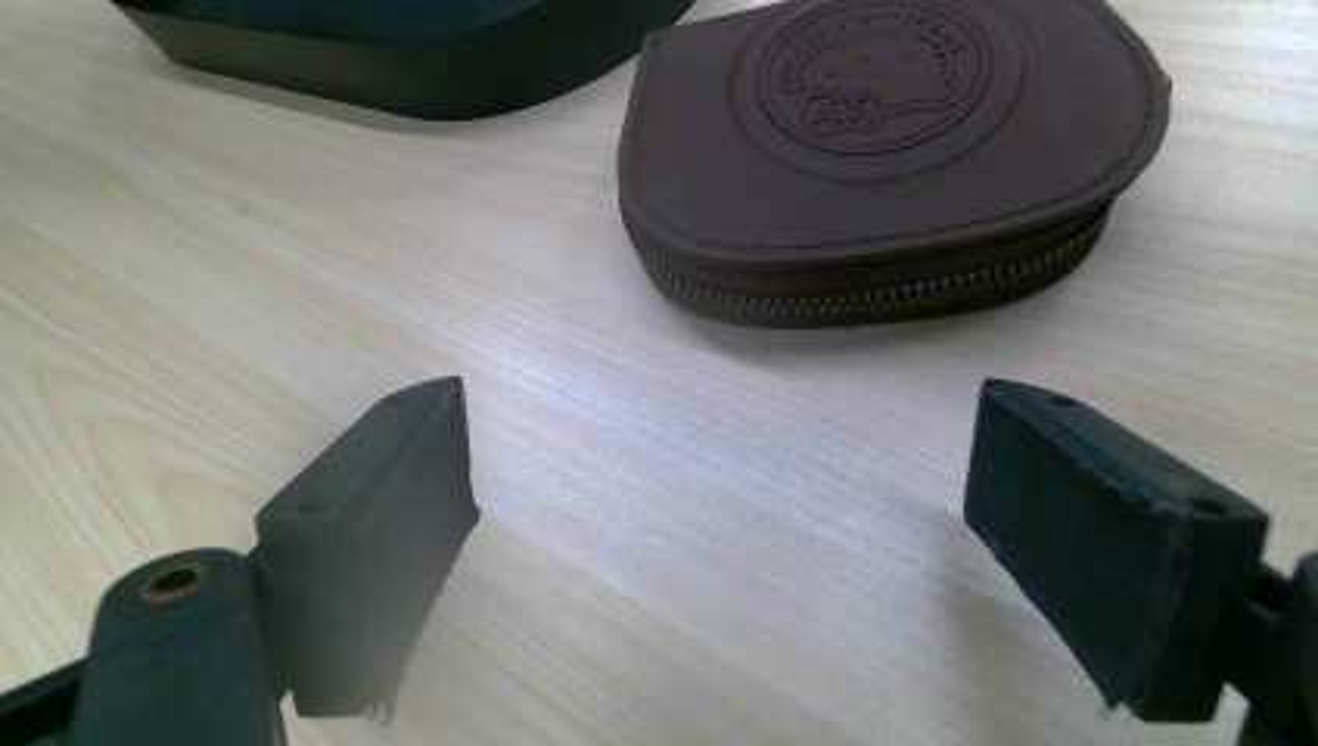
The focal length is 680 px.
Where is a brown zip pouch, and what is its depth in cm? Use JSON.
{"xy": [884, 150], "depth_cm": 13.4}
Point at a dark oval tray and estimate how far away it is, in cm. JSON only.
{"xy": [414, 57], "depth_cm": 20.0}
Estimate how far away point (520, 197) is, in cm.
19.4
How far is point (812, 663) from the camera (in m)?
0.119
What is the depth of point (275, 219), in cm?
22.1
